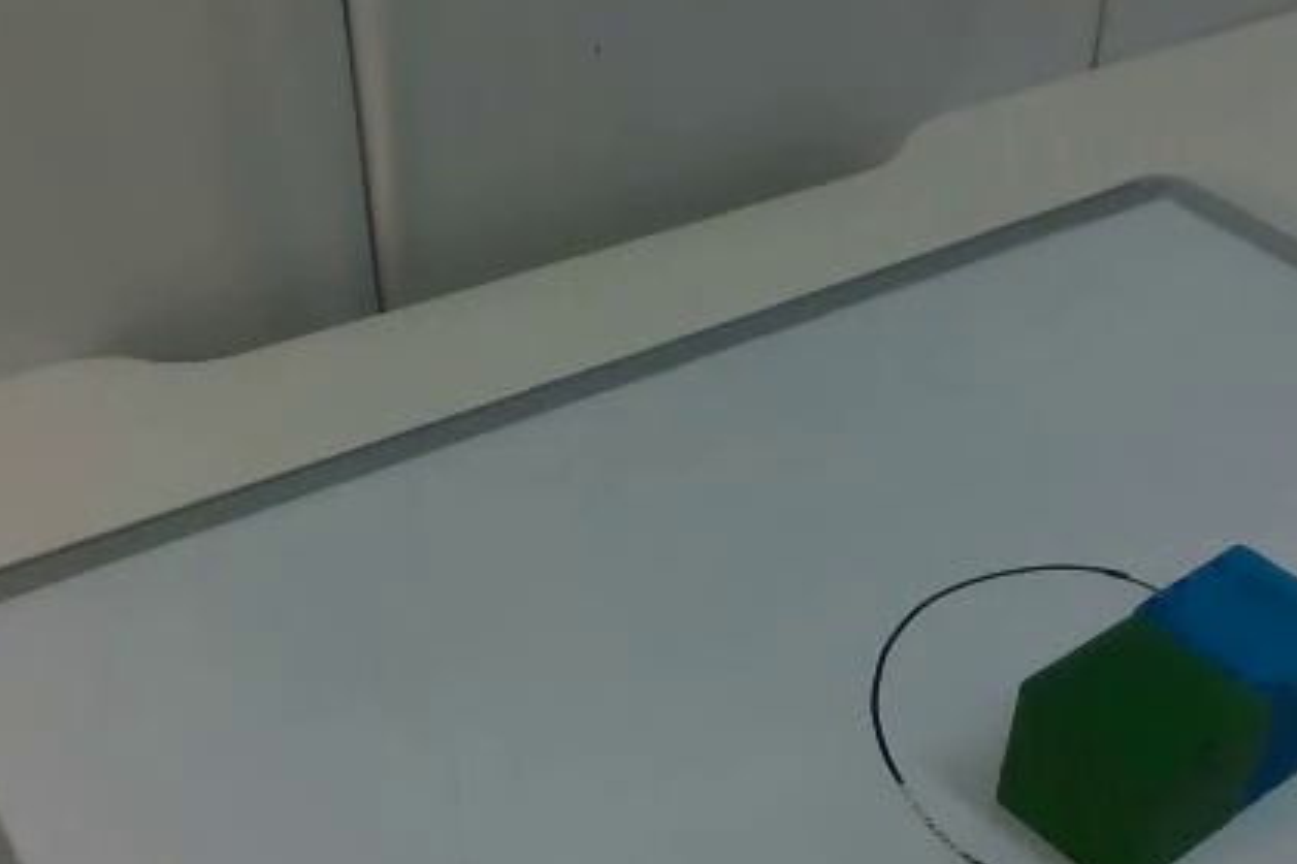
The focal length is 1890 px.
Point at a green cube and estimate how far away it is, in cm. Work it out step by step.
Position in the image: (1134, 744)
Opposite edges: (1052, 846), (1203, 657)
Span in pixels = sqrt((1203 - 1052)^2 + (846 - 657)^2) = 242 px
True span ≈ 6.6 cm
Depth = focal length * true span / span in pixels = 1890 * 6.6 / 242 = 51.5 cm
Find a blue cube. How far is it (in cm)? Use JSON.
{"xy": [1242, 614], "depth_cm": 53.6}
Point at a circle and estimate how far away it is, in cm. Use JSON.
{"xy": [995, 862], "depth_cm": 53.2}
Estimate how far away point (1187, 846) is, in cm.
52.9
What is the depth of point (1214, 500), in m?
0.66
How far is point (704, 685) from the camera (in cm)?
59.0
